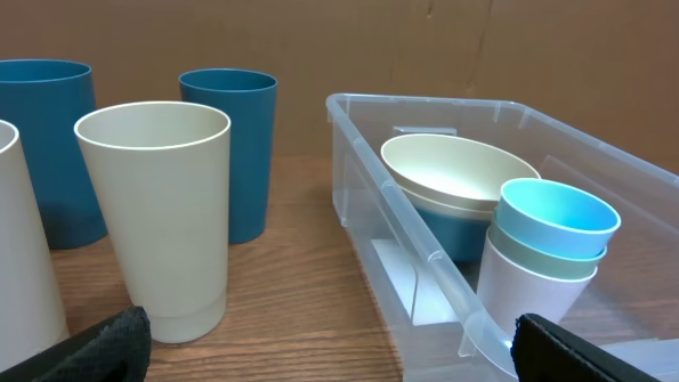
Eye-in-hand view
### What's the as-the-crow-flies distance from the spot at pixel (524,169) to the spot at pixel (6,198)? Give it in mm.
437

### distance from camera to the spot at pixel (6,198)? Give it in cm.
17.8

